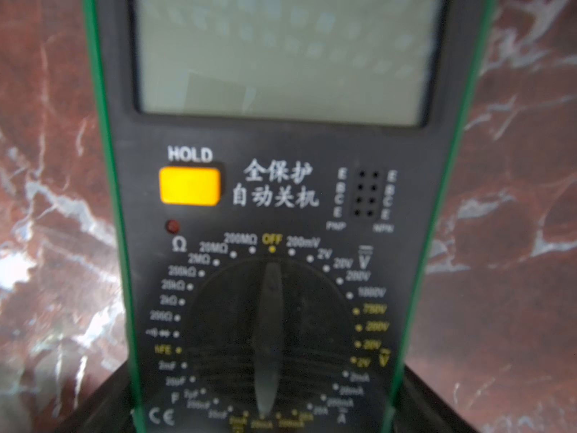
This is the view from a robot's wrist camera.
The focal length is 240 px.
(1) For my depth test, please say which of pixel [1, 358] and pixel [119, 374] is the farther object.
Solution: pixel [1, 358]
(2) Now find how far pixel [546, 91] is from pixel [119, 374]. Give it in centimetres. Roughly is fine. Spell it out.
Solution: fifteen centimetres
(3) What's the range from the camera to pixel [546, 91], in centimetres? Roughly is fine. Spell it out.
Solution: eight centimetres
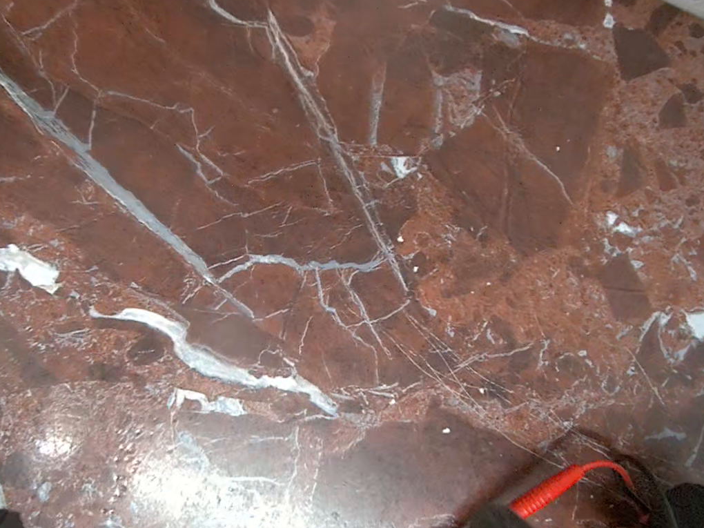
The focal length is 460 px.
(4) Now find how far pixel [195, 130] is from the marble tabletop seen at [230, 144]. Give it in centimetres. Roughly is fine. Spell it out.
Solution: two centimetres
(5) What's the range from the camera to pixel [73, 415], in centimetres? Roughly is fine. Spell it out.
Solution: twenty centimetres
